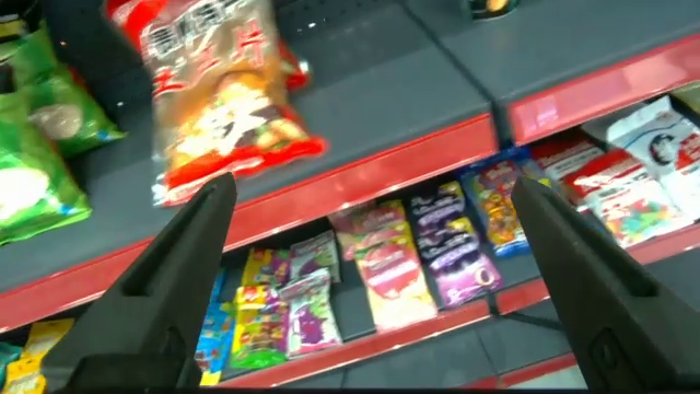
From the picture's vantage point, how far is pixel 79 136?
1.607 feet

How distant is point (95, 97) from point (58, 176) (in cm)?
18.4

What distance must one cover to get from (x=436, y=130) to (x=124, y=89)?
479mm

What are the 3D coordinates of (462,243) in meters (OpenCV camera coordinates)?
(0.216, 0.073, 0.685)

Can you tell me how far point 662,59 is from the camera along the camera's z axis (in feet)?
1.02

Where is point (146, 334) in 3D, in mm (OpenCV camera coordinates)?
(-38, 24, 67)

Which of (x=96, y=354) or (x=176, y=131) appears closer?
(x=96, y=354)

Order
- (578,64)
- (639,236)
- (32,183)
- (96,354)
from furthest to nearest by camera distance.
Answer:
(639,236) > (32,183) > (578,64) > (96,354)

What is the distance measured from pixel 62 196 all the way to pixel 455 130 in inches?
17.20

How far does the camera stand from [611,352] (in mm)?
79

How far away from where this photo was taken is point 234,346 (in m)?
0.69

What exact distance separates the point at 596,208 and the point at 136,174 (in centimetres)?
73.8

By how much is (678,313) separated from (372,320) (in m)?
0.62

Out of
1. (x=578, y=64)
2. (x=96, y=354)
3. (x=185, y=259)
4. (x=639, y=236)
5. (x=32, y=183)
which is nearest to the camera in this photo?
(x=96, y=354)

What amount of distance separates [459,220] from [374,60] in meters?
0.39

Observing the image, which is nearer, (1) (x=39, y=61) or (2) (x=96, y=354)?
(2) (x=96, y=354)

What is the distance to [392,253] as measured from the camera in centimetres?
68.9

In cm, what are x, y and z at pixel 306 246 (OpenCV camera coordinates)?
(-9.3, 9.3, 80.5)

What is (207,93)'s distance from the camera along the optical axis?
35.3cm

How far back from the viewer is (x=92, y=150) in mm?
515

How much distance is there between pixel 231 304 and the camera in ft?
2.50

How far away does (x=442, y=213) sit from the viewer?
733 millimetres
